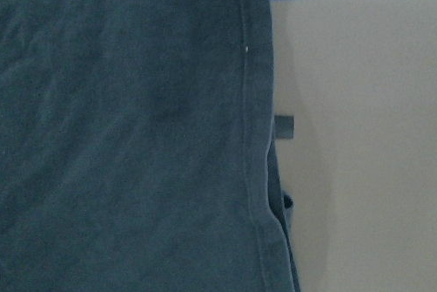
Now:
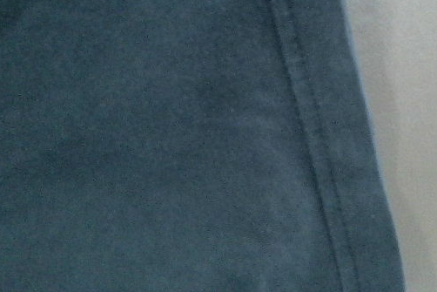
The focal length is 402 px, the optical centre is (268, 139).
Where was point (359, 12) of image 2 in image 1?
out of view
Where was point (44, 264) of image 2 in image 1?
out of view
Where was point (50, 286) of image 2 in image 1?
out of view
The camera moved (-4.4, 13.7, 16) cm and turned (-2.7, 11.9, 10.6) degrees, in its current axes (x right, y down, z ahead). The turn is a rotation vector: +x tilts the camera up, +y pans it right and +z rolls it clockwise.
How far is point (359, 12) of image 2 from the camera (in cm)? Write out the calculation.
Same point in image 1: out of view, so can't triangulate
Estimated depth: about 13.2 cm
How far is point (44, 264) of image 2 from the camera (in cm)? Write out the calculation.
Same point in image 1: out of view, so can't triangulate
Estimated depth: about 13.2 cm
